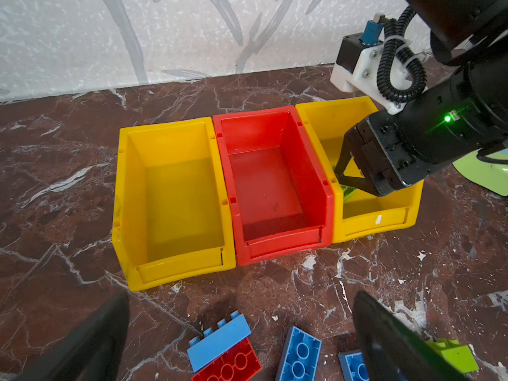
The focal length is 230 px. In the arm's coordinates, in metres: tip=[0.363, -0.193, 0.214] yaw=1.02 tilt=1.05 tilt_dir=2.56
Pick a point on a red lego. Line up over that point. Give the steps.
Red lego: at (236, 366)
Where the gripper would land: (230, 325)
Offset right in the picture ~ 0.006 m
Offset up in the picture ~ -0.033 m
Picture right, in the arm's axes = (cos(yaw), sin(yaw)) = (cos(1.02), sin(1.02)) = (0.523, 0.852)
Picture up, in the arm's axes = (-sin(yaw), cos(yaw)) = (-0.852, 0.523)
Move = offset right * picture right + offset up * picture up = 0.006 * (0.523, 0.852) + (-0.033) * (-0.852, 0.523) = (0.031, -0.012) m
New position = tip + move = (0.363, -0.193) + (0.031, -0.012) = (0.394, -0.205) m
Length of the move = sqrt(0.031**2 + (-0.012)**2) = 0.033 m
Lined up to begin with (within 0.02 m)? 0.033 >= 0.02, so no
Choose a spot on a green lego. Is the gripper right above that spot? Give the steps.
Green lego: at (457, 354)
Where the gripper would land: (230, 325)
Offset right in the picture ~ 0.233 m
Offset up in the picture ~ -0.026 m
Picture right, in the arm's axes = (cos(yaw), sin(yaw)) = (cos(1.02), sin(1.02)) = (0.523, 0.852)
Picture up, in the arm's axes = (-sin(yaw), cos(yaw)) = (-0.852, 0.523)
Move = offset right * picture right + offset up * picture up = 0.233 * (0.523, 0.852) + (-0.026) * (-0.852, 0.523) = (0.144, 0.185) m
New position = tip + move = (0.363, -0.193) + (0.144, 0.185) = (0.507, -0.008) m
Length of the move = sqrt(0.144**2 + 0.185**2) = 0.234 m
Lined up (within 0.02 m)? 0.234 >= 0.02, so no
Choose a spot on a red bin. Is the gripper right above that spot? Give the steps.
Red bin: at (279, 190)
Where the gripper would land: (230, 325)
Offset right in the picture ~ 0.072 m
Offset up in the picture ~ 0.164 m
Picture right, in the arm's axes = (cos(yaw), sin(yaw)) = (cos(1.02), sin(1.02)) = (0.523, 0.852)
Picture up, in the arm's axes = (-sin(yaw), cos(yaw)) = (-0.852, 0.523)
Move = offset right * picture right + offset up * picture up = 0.072 * (0.523, 0.852) + 0.164 * (-0.852, 0.523) = (-0.102, 0.147) m
New position = tip + move = (0.363, -0.193) + (-0.102, 0.147) = (0.261, -0.046) m
Length of the move = sqrt((-0.102)**2 + 0.147**2) = 0.179 m
Lined up (within 0.02 m)? 0.179 >= 0.02, so no
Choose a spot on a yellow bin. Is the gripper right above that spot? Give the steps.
Yellow bin: at (172, 225)
Where the gripper would land: (230, 325)
Offset right in the picture ~ -0.082 m
Offset up in the picture ~ 0.113 m
Picture right, in the arm's axes = (cos(yaw), sin(yaw)) = (cos(1.02), sin(1.02)) = (0.523, 0.852)
Picture up, in the arm's axes = (-sin(yaw), cos(yaw)) = (-0.852, 0.523)
Move = offset right * picture right + offset up * picture up = -0.082 * (0.523, 0.852) + 0.113 * (-0.852, 0.523) = (-0.139, -0.011) m
New position = tip + move = (0.363, -0.193) + (-0.139, -0.011) = (0.224, -0.204) m
Length of the move = sqrt((-0.139)**2 + (-0.011)**2) = 0.139 m
Lined up (within 0.02 m)? 0.139 >= 0.02, so no
